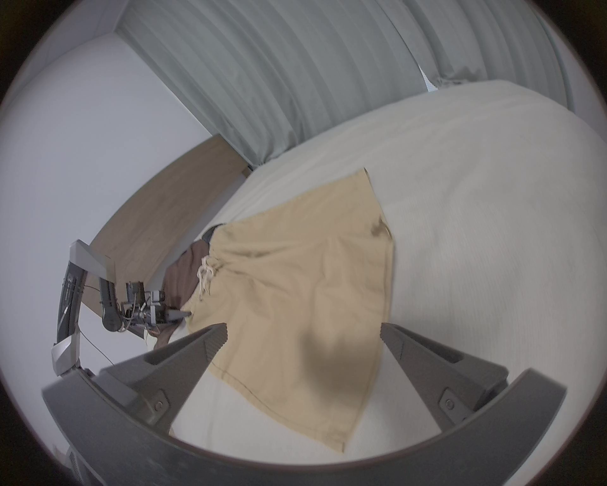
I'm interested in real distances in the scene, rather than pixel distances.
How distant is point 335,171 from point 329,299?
346 millimetres

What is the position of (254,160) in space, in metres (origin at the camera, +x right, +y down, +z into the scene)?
(-0.414, -0.721, 1.297)

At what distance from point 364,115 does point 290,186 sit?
2.421 feet

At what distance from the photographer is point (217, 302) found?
0.33 metres

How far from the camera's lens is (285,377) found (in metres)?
0.15

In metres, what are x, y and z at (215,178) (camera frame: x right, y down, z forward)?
(-0.651, -0.485, 1.088)

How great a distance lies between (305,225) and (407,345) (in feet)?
0.88

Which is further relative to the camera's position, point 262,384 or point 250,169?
point 250,169

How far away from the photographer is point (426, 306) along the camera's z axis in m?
0.12

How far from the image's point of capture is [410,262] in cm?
15.3

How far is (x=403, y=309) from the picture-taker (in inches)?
5.13

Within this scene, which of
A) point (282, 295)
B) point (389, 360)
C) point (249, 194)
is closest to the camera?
point (389, 360)

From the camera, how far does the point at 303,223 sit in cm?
32.4

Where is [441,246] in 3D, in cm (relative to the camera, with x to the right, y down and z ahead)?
(14.4, 0.3, 13.9)

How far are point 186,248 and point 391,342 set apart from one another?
110.4cm

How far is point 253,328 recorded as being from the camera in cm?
22.4

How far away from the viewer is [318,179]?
434 millimetres

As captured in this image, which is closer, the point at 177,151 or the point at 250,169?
the point at 177,151

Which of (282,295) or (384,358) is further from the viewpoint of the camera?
(282,295)

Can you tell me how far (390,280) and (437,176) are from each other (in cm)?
19.2

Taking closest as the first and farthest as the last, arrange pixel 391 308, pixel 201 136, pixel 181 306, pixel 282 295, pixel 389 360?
pixel 389 360, pixel 391 308, pixel 282 295, pixel 181 306, pixel 201 136

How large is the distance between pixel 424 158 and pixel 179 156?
4.434 ft

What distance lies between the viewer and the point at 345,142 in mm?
549
